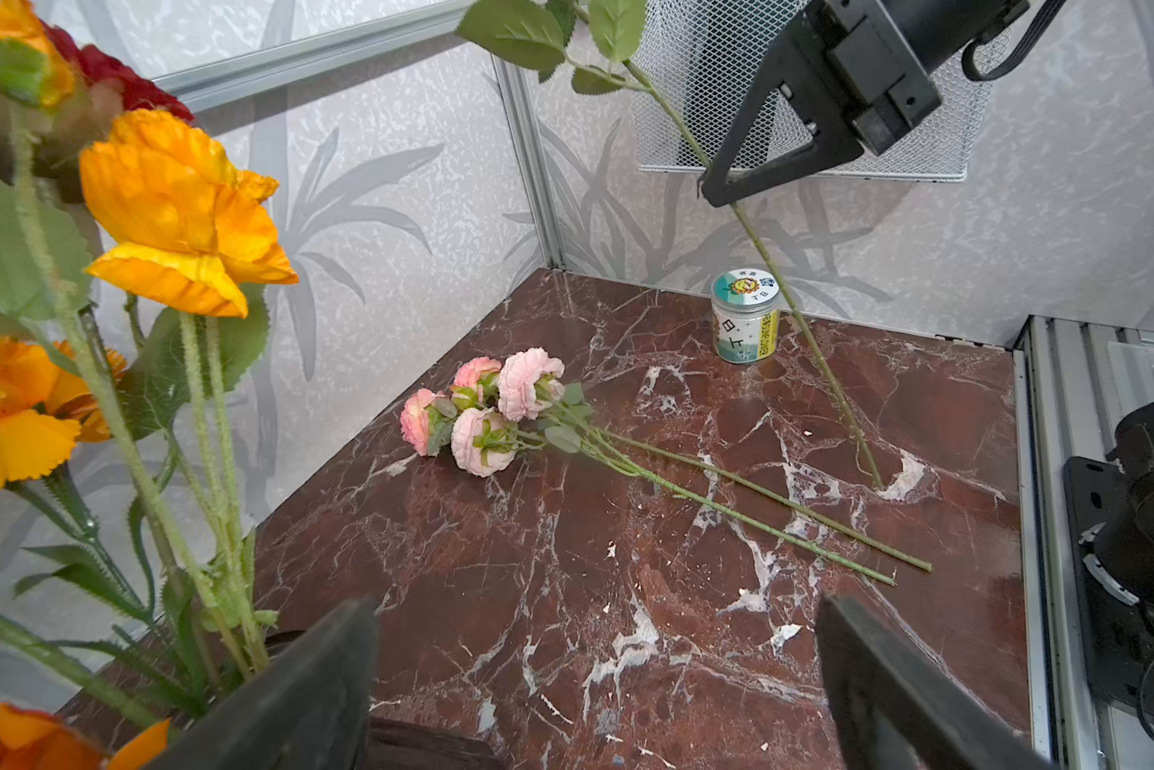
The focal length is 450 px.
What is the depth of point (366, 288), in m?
0.613
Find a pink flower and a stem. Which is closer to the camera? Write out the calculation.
Pink flower: pixel (529, 372), depth ≈ 47.7 cm
Stem: pixel (855, 533), depth ≈ 40.5 cm
Depths: 40.5 < 47.7
Closer to the camera: stem
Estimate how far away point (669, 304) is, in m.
0.706
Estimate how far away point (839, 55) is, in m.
0.187
